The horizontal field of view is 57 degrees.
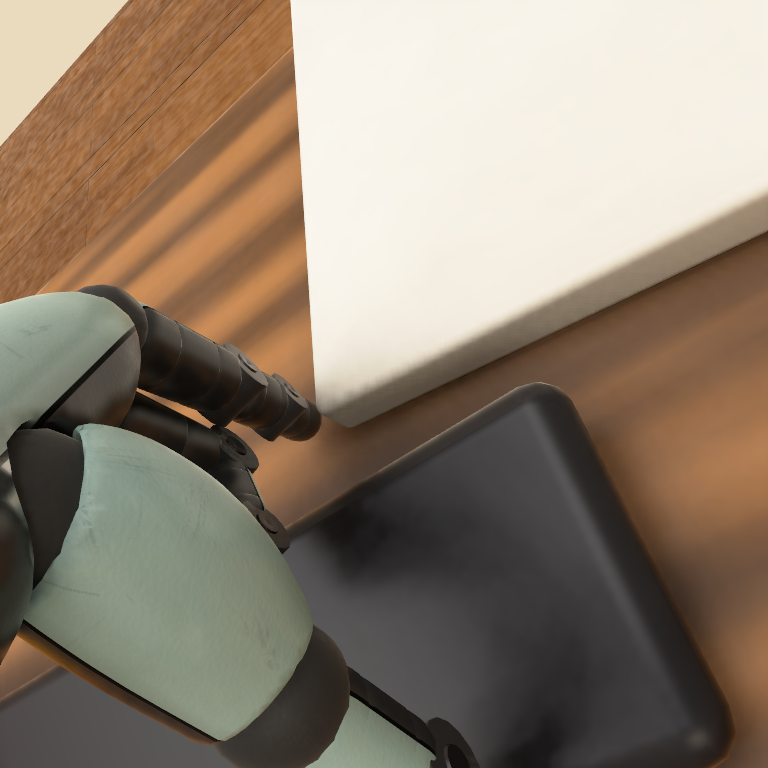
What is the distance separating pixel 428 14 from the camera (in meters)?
0.215

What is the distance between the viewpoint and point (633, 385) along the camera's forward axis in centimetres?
14.5

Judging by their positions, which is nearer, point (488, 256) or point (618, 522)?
point (618, 522)

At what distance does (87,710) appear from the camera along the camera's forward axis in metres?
0.177

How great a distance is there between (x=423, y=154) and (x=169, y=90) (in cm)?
258.8

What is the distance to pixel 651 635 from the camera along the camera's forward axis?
10.9 centimetres

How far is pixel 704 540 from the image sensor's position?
0.126 metres

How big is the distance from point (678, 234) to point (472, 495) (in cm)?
6.4

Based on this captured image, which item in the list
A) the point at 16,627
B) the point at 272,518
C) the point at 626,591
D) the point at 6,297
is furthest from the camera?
the point at 6,297

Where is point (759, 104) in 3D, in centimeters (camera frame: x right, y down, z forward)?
(7.2, -5.3, 13.5)

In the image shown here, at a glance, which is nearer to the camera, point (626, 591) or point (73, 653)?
point (73, 653)

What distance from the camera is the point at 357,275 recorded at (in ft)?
0.619

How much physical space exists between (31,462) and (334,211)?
14.8cm

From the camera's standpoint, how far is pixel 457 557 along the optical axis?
130mm

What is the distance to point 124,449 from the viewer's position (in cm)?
7.7

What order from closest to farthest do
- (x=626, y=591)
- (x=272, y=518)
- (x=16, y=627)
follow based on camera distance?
(x=16, y=627) < (x=626, y=591) < (x=272, y=518)

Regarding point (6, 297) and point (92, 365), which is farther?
point (6, 297)

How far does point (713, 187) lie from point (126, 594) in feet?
0.404

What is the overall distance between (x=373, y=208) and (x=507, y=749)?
0.136 meters

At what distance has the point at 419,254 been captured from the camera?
0.177m

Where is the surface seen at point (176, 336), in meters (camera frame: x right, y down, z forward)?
(-0.037, -0.009, 0.127)

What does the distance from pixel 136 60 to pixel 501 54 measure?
3047mm

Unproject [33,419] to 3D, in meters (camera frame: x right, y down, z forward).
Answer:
(-0.038, 0.004, 0.078)
